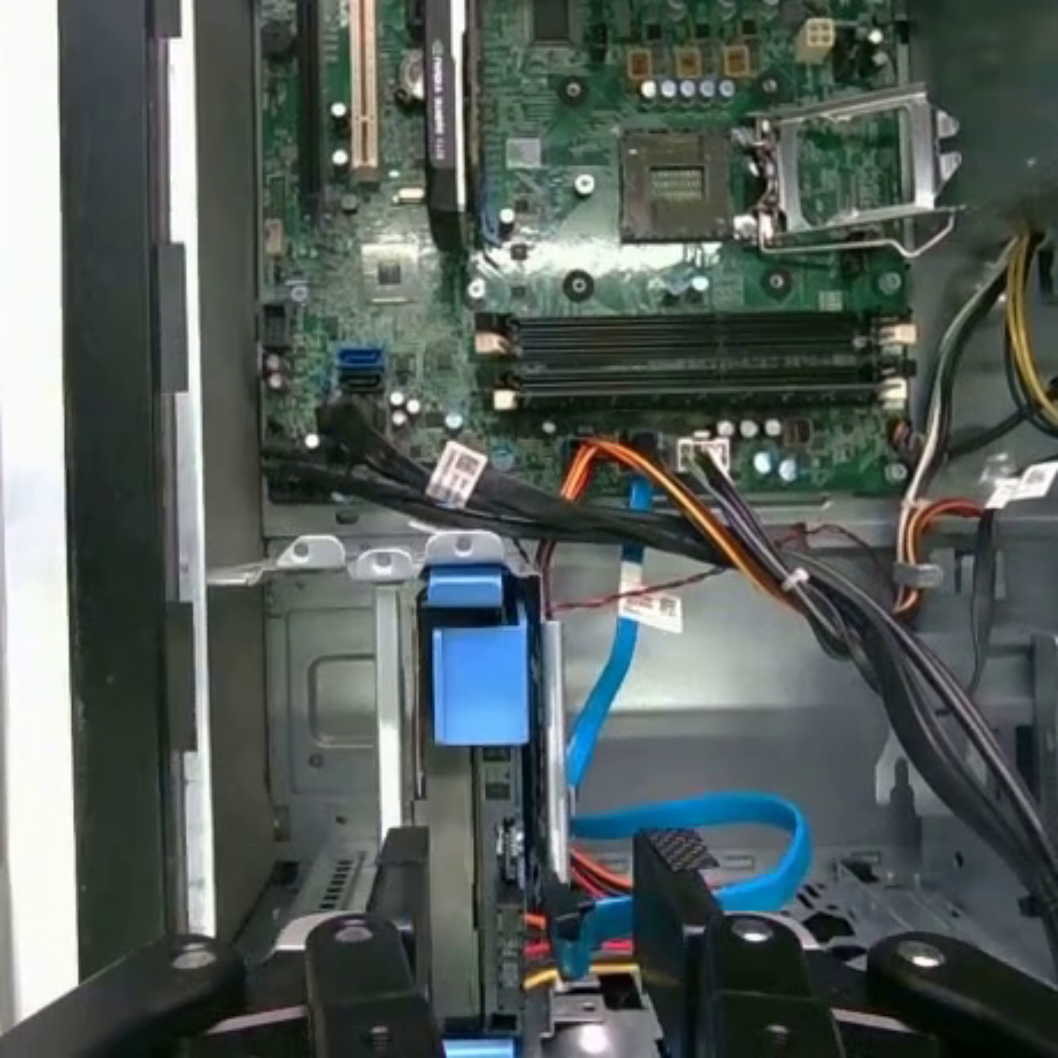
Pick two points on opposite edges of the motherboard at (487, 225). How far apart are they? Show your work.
Physical span ≈ 21.9 cm
Edge pixels: (263, 225), (856, 225)
Apparent span = 856 - 263 = 593 px
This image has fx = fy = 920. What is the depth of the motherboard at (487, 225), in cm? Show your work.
Depth = focal length × physical span / apparent span = 920 × 21.9 / 593 = 34.0 cm
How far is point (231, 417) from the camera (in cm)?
28.7
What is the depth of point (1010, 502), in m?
0.28
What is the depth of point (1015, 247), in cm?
33.1
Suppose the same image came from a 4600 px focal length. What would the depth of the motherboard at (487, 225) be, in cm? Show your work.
Depth = focal length × physical span / apparent span = 4600 × 21.9 / 593 = 169.9 cm
